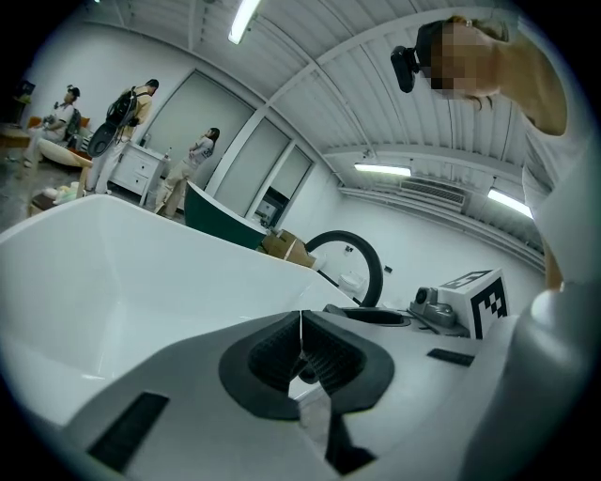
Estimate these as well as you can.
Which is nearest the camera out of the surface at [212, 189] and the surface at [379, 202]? Looking at the surface at [212, 189] and the surface at [379, 202], the camera sits closer to the surface at [212, 189].
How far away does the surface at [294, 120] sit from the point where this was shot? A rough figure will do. The camera's distance to the surface at [294, 120] comes out to 2.5 metres.
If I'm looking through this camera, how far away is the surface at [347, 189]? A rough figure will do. Relative to the camera, the surface at [347, 189] sits at a depth of 3.9 metres.
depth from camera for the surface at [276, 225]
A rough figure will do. The surface at [276, 225] lies at roughly 3.7 metres from the camera.
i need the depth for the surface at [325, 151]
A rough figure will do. The image puts the surface at [325, 151] at a depth of 3.1 metres.
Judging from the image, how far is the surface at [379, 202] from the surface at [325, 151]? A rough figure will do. distance from the surface at [379, 202] to the surface at [325, 151] is roughly 1.9 metres
